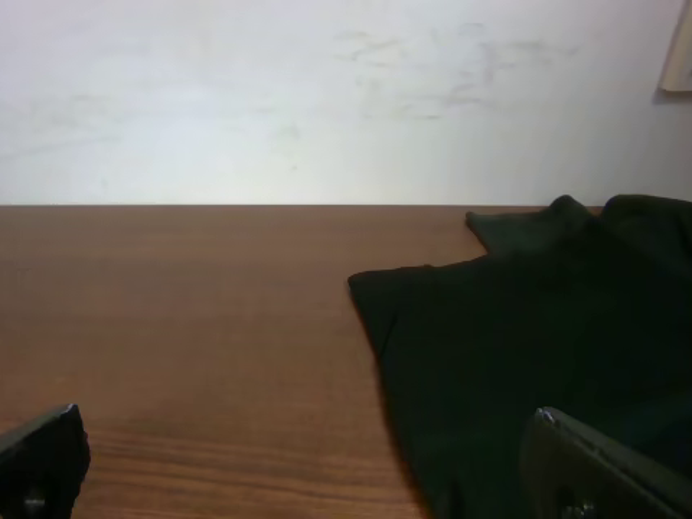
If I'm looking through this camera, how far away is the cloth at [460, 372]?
0.350 m
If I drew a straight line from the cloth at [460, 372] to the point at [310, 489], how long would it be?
0.140 m
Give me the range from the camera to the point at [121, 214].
0.618 m
